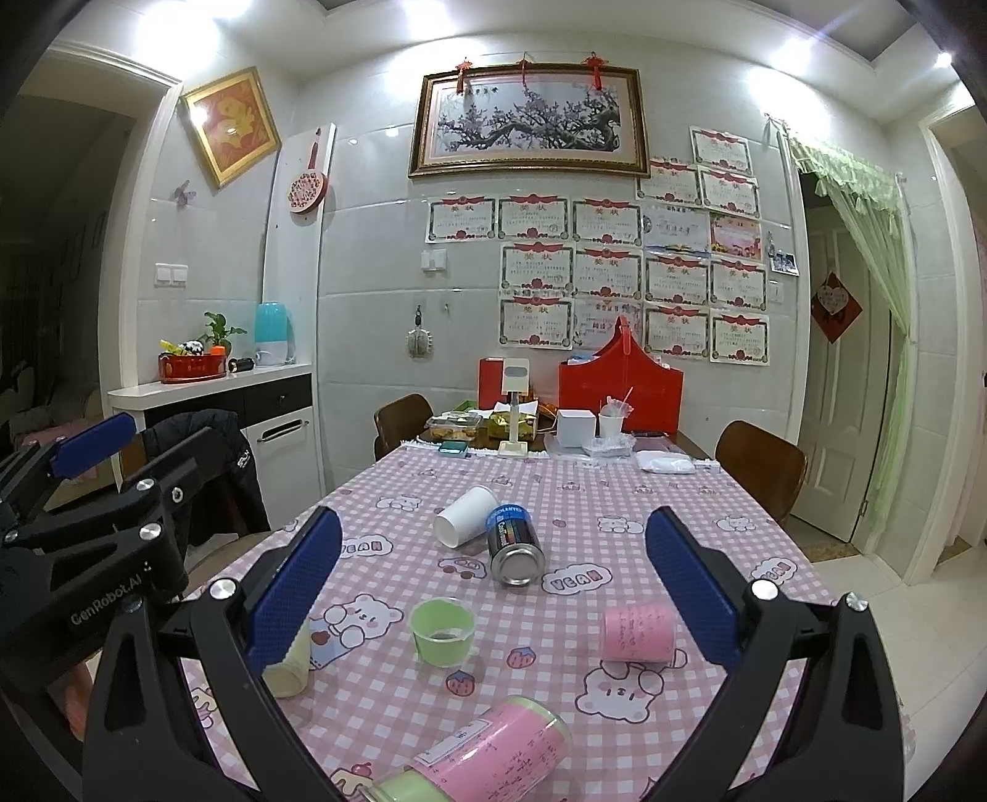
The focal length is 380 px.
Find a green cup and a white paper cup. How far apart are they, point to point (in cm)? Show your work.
Green cup: at (441, 630), depth ≈ 33.5 cm
White paper cup: at (466, 515), depth ≈ 51.2 cm
Gap in the image plane ≈ 7.7 cm
Depth gap = 51.2 - 33.5 = 17.7 cm
Straight-line distance = sqrt(gap in the image plane^2 + depth gap^2) = sqrt(7.7^2 + 17.7^2) = 19.3 cm
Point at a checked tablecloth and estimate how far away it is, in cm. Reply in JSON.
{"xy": [617, 493], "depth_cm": 70.2}
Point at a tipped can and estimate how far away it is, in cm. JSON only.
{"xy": [513, 543], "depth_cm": 41.5}
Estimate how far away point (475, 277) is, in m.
1.394
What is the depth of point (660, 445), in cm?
99.7
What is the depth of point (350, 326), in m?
1.527
